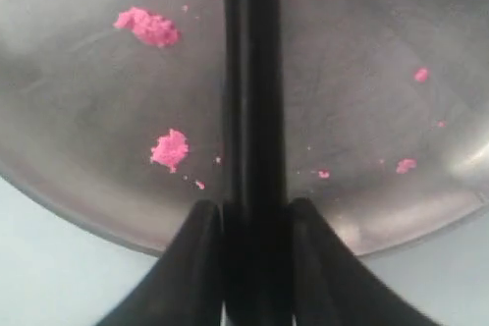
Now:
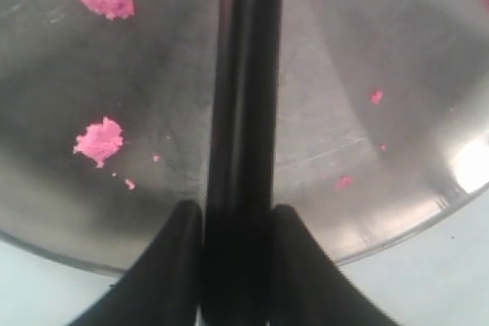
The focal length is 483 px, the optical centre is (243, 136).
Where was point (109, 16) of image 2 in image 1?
[160, 45]
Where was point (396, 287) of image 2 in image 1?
[473, 287]
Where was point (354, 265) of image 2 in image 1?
[422, 263]
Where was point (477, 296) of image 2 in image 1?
out of view
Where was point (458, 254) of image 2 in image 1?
out of view
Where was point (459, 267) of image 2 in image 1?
out of view
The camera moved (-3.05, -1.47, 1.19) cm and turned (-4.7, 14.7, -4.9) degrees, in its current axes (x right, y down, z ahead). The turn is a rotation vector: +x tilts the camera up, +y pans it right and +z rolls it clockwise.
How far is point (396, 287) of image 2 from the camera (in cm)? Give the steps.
Same point in image 1: (473, 287)
Lens distortion: small
Corrected for the turn = (473, 287) rotated by (4.7, -14.7, 4.9) degrees = (321, 247)
Shift in x = 321 − 396 = -75 px
Pixels from centre = 321 − 243 = 78 px
Depth = (focal length × move right − pixels from centre × move ahead) / shift = (483 × (-3.05) − 78 × 1.19) / (-75) = (-1473.15 − 92.82) / (-75) = -1565.97 / (-75) = 20.9 cm
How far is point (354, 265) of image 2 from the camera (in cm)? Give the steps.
Same point in image 1: (422, 263)
Lens distortion: small
Corrected for the turn = (422, 263) rotated by (4.7, -14.7, 4.9) degrees = (280, 224)
Shift in x = 280 − 354 = -74 px
Pixels from centre = 280 − 243 = 37 px
Depth = (focal length × move right − pixels from centre × move ahead) / shift = (483 × (-3.05) − 37 × 1.19) / (-74) = (-1473.15 − 44.03) / (-74) = -1517.18 / (-74) = 20.5 cm
